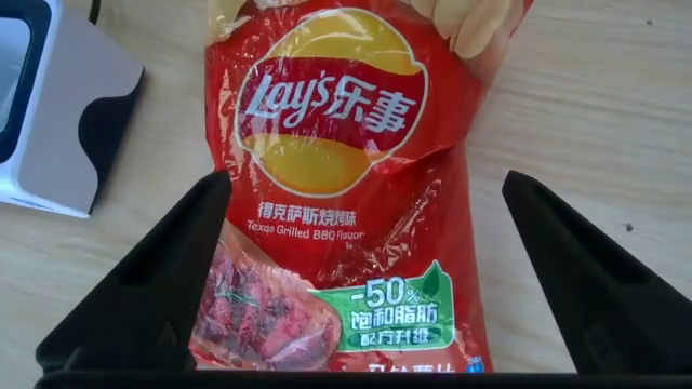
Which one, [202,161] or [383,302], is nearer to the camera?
[383,302]

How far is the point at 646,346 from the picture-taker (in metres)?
0.064

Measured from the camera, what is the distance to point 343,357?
13.9 cm

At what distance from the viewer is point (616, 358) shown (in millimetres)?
72

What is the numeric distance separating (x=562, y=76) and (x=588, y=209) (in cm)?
7.9

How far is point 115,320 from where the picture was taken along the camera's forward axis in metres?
0.065

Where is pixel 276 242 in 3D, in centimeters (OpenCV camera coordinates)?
(-2.8, 2.0, 14.4)

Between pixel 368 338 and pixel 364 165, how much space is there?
6.9 cm

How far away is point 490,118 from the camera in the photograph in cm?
20.2

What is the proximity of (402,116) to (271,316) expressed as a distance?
0.097m

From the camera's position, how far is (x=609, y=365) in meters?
0.074

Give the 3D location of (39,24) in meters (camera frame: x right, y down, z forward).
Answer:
(-0.153, -0.085, 0.176)

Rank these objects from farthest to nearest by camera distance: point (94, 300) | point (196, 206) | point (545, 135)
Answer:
1. point (545, 135)
2. point (196, 206)
3. point (94, 300)

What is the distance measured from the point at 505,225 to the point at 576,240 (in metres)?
0.103

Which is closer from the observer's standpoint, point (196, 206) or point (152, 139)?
point (196, 206)

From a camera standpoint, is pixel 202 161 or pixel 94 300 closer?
pixel 94 300

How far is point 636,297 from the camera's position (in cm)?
7.1

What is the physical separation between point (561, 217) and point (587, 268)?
19 mm

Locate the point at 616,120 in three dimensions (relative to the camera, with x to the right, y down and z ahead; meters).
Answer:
(0.151, -0.040, 0.194)

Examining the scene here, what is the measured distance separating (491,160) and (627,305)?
135 millimetres

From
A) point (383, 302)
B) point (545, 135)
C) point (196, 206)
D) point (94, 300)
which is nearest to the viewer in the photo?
point (94, 300)

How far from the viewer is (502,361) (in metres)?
0.171

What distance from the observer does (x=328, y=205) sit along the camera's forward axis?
14.2cm
